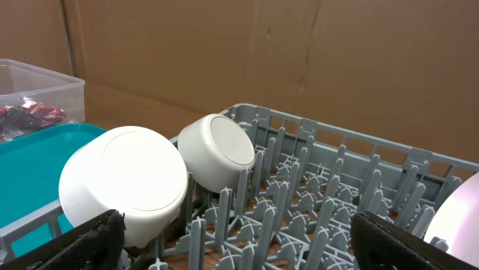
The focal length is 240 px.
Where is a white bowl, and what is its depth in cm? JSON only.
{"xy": [125, 173], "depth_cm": 22.2}
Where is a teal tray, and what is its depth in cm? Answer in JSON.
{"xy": [35, 154], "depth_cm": 42.3}
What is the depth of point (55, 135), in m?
0.488
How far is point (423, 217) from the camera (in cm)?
28.0
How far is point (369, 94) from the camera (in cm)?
51.4
